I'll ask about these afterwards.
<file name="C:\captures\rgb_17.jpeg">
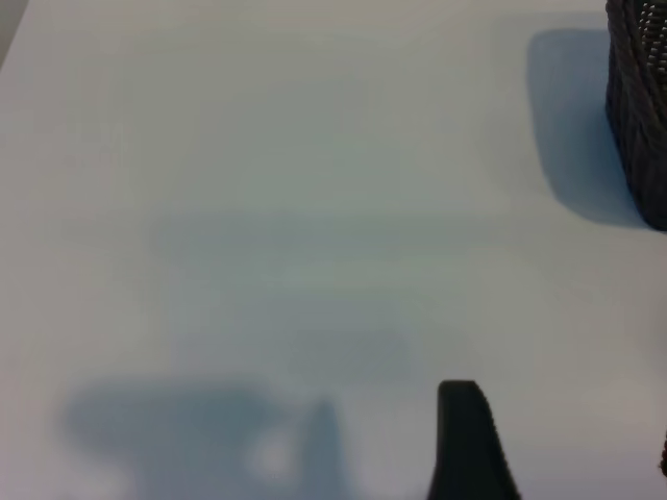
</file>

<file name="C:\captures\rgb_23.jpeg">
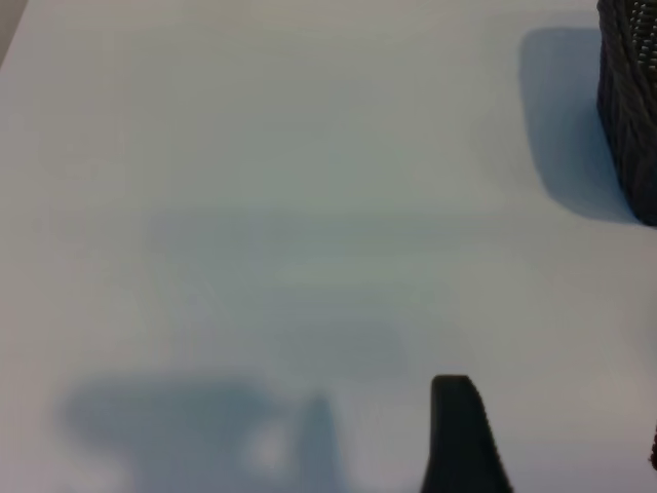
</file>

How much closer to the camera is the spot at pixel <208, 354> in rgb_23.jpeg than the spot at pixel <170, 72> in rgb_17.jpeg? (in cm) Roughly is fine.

10 cm

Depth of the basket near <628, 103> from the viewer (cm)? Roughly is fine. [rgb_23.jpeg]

about 28 cm

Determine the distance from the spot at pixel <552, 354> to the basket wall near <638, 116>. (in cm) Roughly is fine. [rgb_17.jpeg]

about 13 cm

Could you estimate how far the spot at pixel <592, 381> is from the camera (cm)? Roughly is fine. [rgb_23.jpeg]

about 26 cm

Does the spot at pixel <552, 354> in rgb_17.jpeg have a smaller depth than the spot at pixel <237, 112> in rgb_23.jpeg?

yes

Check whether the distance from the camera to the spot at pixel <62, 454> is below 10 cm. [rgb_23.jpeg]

no

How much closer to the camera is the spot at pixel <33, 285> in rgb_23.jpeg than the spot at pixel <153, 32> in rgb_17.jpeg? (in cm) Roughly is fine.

11 cm

